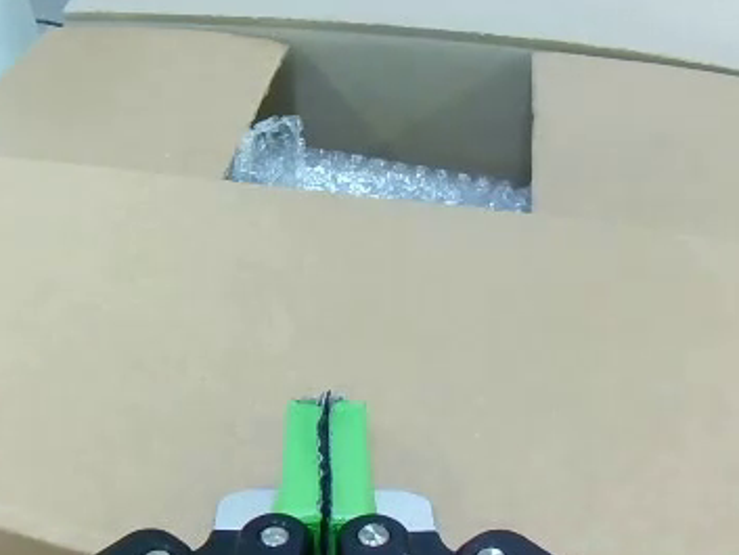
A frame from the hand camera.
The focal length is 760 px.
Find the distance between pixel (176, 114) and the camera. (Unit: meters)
~0.279 m.
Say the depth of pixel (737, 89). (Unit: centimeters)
~29.8 cm.
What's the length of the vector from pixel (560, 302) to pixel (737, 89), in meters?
~0.171 m.
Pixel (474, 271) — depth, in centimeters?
~20.7 cm.
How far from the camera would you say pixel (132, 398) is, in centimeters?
~17.5 cm.
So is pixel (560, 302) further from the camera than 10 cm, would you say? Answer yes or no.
Yes.
